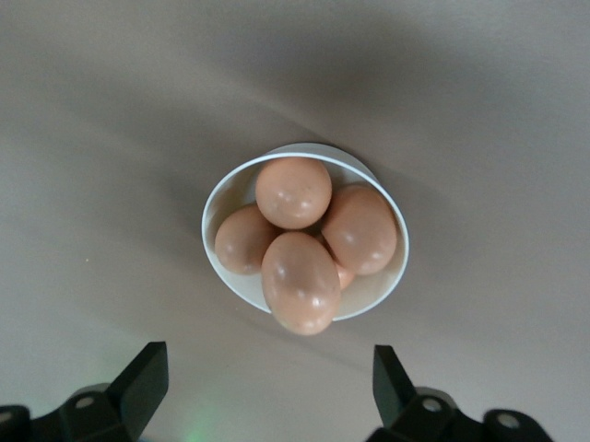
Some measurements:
Point (78, 163) lies at roughly twenty-five centimetres from the camera.
Point (173, 126) has a depth from the camera of twenty-three centimetres.
Going straight from point (547, 286) to point (173, 126) covers twenty-eight centimetres.
Out of point (316, 238) and point (105, 149), the one further from the camera is point (105, 149).
